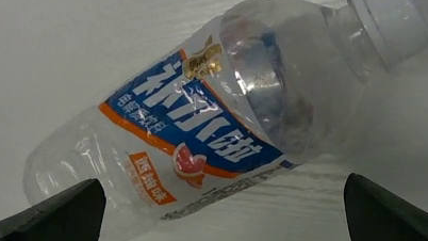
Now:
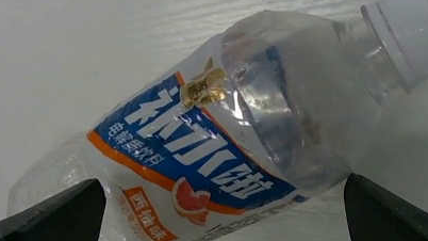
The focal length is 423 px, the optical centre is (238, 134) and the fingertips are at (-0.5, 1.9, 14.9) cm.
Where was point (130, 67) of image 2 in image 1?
[141, 49]
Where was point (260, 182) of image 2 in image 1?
[250, 146]
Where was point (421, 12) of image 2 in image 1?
out of view
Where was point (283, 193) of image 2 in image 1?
[271, 158]
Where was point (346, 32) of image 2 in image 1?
[333, 16]
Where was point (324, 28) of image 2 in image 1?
[313, 12]
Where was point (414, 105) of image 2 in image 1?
[399, 86]
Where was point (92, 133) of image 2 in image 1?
[103, 105]
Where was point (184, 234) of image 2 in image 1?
[183, 196]
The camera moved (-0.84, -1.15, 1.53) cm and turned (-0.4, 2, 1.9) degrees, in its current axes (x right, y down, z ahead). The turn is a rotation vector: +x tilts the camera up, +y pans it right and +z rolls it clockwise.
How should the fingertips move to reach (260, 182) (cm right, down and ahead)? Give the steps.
In image 1: (250, 146)
Lens distortion: small
Corrected for the turn = (250, 146) rotated by (0.4, -2, -1.9) degrees = (236, 143)
Disparity in y = 143 - 182 = -39 px
Pixels from centre = 143 - 134 = 9 px
Depth = (focal length * move down - pixels from centre * move ahead) / disparity = (423 * (-1.15) - 9 * 1.53) / (-39) = (-486.45 - 13.77) / (-39) = -500.22 / (-39) = 12.8 cm
Right of the camera = (x - centre x) * depth / focal length = (260 - 238) * 12.8 / 423 = 0.7 cm
Down from the camera = (y - centre y) * depth / focal length = (182 - 134) * 12.8 / 423 = 1.5 cm
Offset = (right, down, depth) - fingertips = (0.7, 1.5, 12.8) - (-0.5, 1.9, 14.9) = (1.2, -0.4, -2.1) cm
Between the fingers? no
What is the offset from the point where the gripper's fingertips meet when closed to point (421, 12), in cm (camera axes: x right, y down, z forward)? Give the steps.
In image 1: out of view, so can't triangulate
Depth by eye: about 14.0 cm
Right of the camera = (x - centre x) * depth / focal length = (421 - 238) * 14.0 / 423 = 6.1 cm
Down from the camera = (y - centre y) * depth / focal length = (12 - 134) * 14.0 / 423 = -4.0 cm
Offset = (right, down, depth) - fingertips = (6.1, -4.0, 14.0) - (-0.5, 1.9, 14.9) = (6.6, -5.9, -0.9) cm
Between the fingers? no
